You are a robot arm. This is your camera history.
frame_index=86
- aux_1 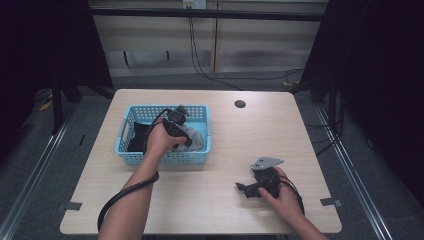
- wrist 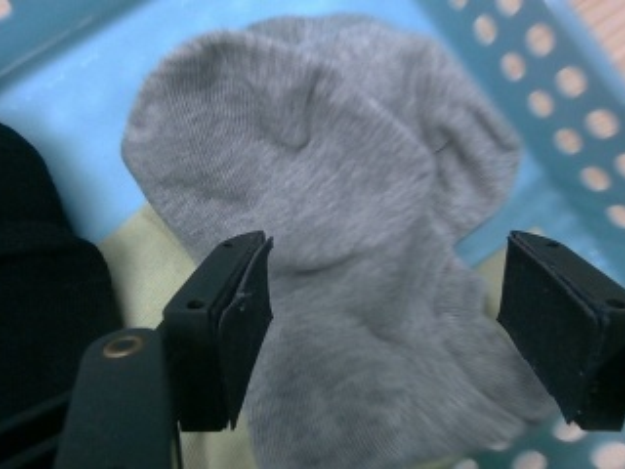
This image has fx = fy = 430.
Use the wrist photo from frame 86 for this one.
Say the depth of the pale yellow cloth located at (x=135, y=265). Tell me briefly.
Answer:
Around 0.143 m.
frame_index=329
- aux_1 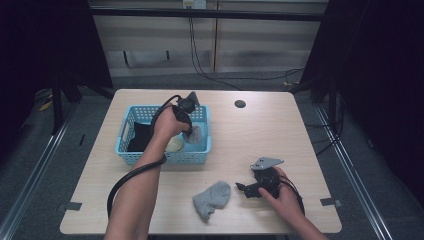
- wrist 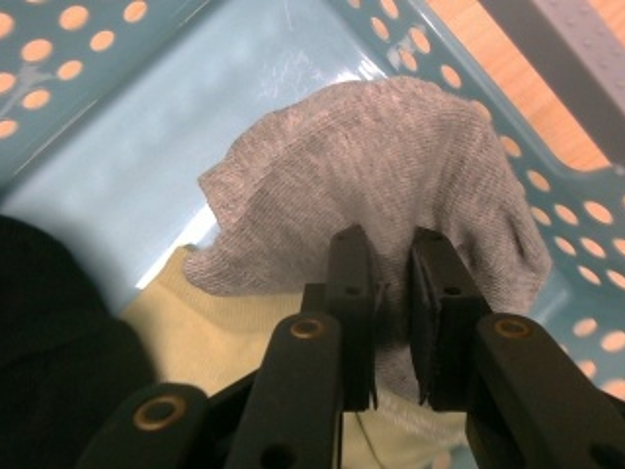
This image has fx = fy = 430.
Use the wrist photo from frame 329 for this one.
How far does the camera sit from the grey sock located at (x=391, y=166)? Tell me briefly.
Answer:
Close to 0.099 m.
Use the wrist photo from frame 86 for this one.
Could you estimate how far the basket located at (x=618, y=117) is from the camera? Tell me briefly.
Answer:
Somewhere near 0.110 m.
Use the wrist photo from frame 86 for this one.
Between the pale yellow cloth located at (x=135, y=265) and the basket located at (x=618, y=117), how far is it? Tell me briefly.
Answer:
It's about 0.151 m.
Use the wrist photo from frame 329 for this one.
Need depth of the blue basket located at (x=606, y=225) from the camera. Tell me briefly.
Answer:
The blue basket located at (x=606, y=225) sits about 0.122 m away.
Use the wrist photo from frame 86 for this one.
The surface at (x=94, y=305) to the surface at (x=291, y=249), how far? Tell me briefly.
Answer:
It's about 0.065 m.
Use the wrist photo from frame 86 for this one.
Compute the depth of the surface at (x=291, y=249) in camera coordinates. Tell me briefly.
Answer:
The surface at (x=291, y=249) sits about 0.106 m away.
